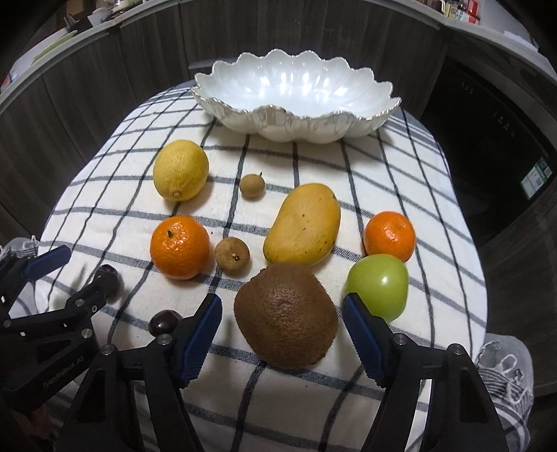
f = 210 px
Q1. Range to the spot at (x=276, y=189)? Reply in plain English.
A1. From where the picture was taken, the spot at (x=276, y=189) is about 20.7 cm away.

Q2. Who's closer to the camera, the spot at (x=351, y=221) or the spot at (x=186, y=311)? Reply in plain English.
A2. Looking at the spot at (x=351, y=221) and the spot at (x=186, y=311), what sits nearer the lens is the spot at (x=186, y=311).

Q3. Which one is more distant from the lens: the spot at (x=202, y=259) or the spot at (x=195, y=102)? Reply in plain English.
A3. Comparing how far the spot at (x=202, y=259) and the spot at (x=195, y=102) are from the camera, the farther is the spot at (x=195, y=102).

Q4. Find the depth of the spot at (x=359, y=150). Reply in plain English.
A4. Seen from the camera, the spot at (x=359, y=150) lies at a depth of 24.5 cm.

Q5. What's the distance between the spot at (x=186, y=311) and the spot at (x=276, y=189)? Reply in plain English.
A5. The distance from the spot at (x=186, y=311) to the spot at (x=276, y=189) is 13.8 cm.

